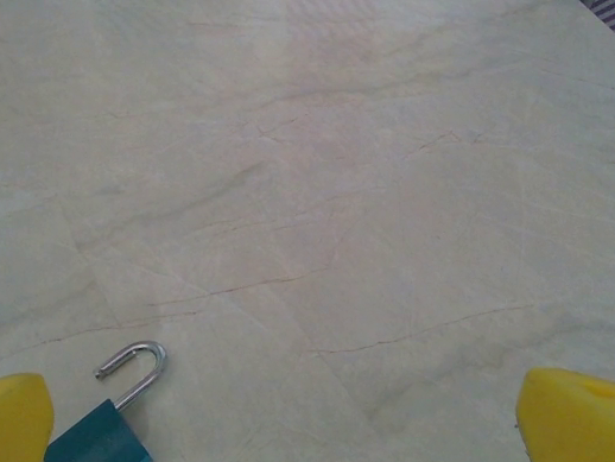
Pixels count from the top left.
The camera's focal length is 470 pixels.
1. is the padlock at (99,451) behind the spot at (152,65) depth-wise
No.
